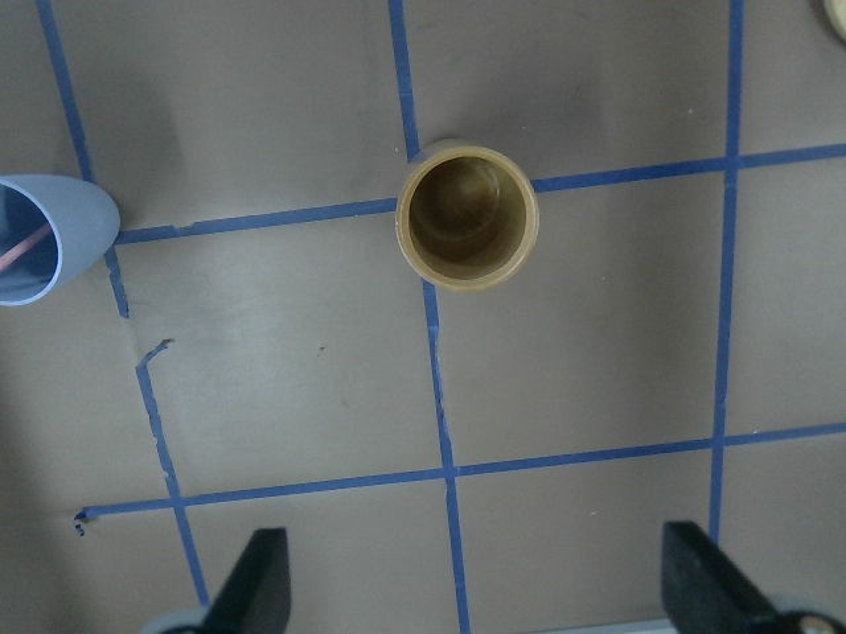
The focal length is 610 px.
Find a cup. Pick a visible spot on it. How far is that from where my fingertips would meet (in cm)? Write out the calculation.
Where the fingertips would meet: at (472, 542), depth ≈ 16.0 cm
Cup: at (468, 204), depth ≈ 46.2 cm
Forward = object depth − fingertip depth = 46.2 − 16.0 = 30.2 cm
Right of the fingertips ≈ 1.8 cm
Down from the fingertips ≈ -14.2 cm
Straight-line distance = √(forward² + right² + down²) = √(30.2² + 1.8² + (-14.2)²) = 33.4 cm
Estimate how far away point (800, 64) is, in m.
0.444
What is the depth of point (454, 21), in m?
0.431
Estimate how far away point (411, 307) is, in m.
0.497
